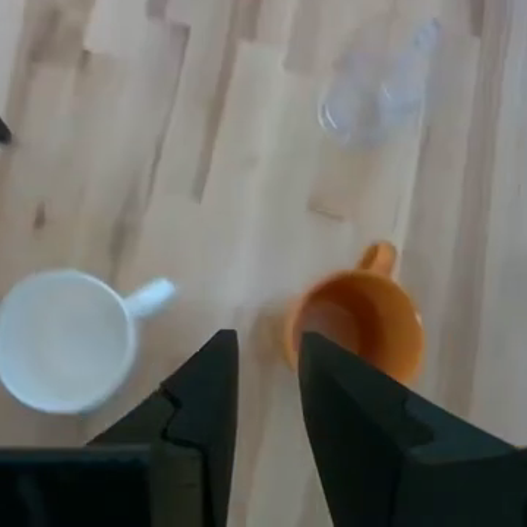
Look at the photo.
Using column numbers that increase to the right, is the column of the orange mug at [357, 325] the smaller number compared with the white mug at [60, 340]? no
In normalised coordinates running from -1 at the left edge to +1 at the right edge, is the orange mug at [357, 325]'s horizontal coordinate negative or positive? positive
